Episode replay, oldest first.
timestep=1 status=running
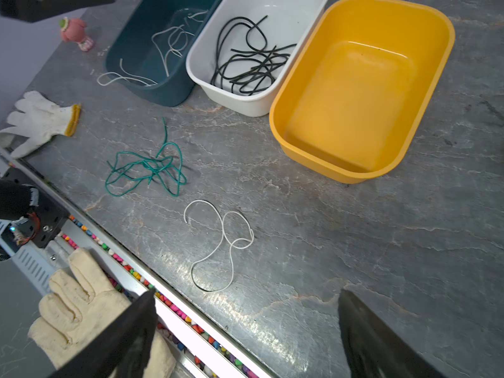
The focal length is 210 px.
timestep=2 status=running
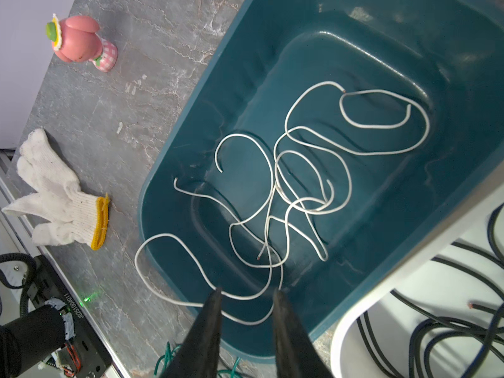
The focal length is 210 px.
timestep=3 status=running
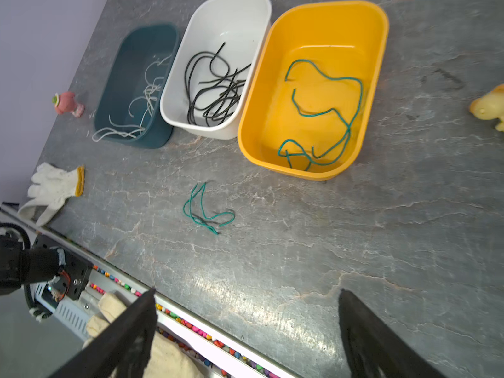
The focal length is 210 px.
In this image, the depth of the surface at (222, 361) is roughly 31.8 centimeters.
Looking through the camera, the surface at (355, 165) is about 31.0 centimeters away.
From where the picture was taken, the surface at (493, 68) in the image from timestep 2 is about 10.9 centimeters away.
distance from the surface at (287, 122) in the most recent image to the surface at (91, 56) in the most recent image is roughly 64.1 centimeters
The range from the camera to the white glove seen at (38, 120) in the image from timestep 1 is 44.2 centimeters.
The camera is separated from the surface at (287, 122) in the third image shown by 35.3 centimeters.
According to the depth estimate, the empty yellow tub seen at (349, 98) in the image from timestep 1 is 32.9 centimeters from the camera.
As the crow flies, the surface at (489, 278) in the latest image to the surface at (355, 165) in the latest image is 18.2 centimeters.
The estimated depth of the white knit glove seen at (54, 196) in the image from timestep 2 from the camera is 28.7 centimeters.
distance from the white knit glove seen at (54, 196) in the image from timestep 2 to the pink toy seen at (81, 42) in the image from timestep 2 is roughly 19.3 centimeters
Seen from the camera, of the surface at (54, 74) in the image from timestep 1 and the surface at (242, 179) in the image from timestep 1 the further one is the surface at (54, 74) in the image from timestep 1.
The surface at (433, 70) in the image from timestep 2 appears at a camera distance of 14.0 centimeters.
